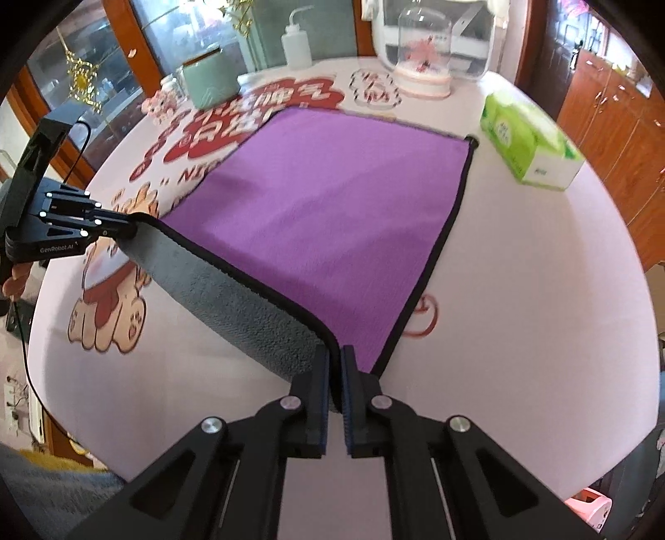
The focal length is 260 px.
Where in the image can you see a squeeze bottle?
[296, 45]

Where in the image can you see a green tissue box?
(531,141)

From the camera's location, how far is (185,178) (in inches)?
11.55

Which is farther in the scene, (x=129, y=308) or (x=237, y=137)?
(x=237, y=137)

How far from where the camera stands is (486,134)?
0.891 feet

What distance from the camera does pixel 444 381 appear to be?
16.0cm

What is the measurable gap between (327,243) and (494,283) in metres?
0.148

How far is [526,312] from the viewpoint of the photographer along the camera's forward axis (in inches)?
6.67

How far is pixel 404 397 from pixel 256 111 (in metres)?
0.467

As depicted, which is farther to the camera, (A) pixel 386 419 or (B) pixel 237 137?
(B) pixel 237 137

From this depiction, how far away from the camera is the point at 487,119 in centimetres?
25.3

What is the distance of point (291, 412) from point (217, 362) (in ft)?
0.459

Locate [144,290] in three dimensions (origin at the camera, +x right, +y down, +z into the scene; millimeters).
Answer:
(-207, 5, 222)

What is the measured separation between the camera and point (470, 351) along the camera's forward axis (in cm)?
16.6

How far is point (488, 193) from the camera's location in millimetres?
224

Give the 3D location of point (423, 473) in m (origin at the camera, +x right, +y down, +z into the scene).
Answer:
(0.021, 0.043, 0.044)

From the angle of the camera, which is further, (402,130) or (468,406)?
(402,130)

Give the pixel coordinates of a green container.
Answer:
(209, 79)

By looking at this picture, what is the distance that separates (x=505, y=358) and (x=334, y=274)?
6.04 inches

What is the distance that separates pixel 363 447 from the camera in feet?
0.203
